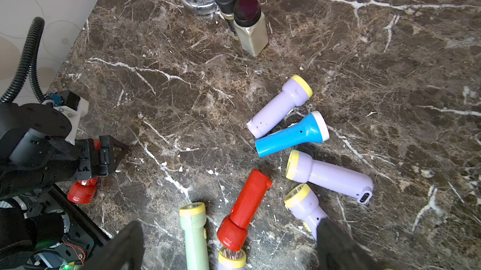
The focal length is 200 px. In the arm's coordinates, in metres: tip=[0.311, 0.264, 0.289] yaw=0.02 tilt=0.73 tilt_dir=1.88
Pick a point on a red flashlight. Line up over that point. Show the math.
Red flashlight: pixel (233, 232)
Going straight down, the gripper lands at: (267, 185)
Offset right in the picture ≈ -0.055 m
Offset up in the picture ≈ -0.068 m
Picture right, in the arm's axes = (cos(yaw), sin(yaw)) = (cos(0.02), sin(0.02)) = (1.000, 0.020)
Picture up, in the arm's axes = (-sin(yaw), cos(yaw)) = (-0.020, 1.000)
Move = offset right × picture right + offset up × picture up = -0.055 × (1.000, 0.020) + (-0.068) × (-0.020, 1.000) = (-0.054, -0.069) m
Target = tip + move = (0.311, 0.264) + (-0.054, -0.069) = (0.257, 0.195) m
Distance to move = √((-0.054)² + (-0.069)²) = 0.088 m
Lined up before moving (within 0.02 m)? 0.088 ≥ 0.02, so no
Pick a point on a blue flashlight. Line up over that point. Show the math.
Blue flashlight: pixel (311, 130)
Going straight down, the gripper lands at: (267, 185)
Offset right in the picture ≈ 0.071 m
Offset up in the picture ≈ 0.080 m
Picture right, in the arm's axes = (cos(yaw), sin(yaw)) = (cos(0.02), sin(0.02)) = (1.000, 0.020)
Picture up, in the arm's axes = (-sin(yaw), cos(yaw)) = (-0.020, 1.000)
Move = offset right × picture right + offset up × picture up = 0.071 × (1.000, 0.020) + 0.080 × (-0.020, 1.000) = (0.069, 0.081) m
Target = tip + move = (0.311, 0.264) + (0.069, 0.081) = (0.380, 0.345) m
Distance to move = √(0.069² + 0.081²) = 0.106 m
Lined up before moving (within 0.02 m)? 0.106 ≥ 0.02, so no
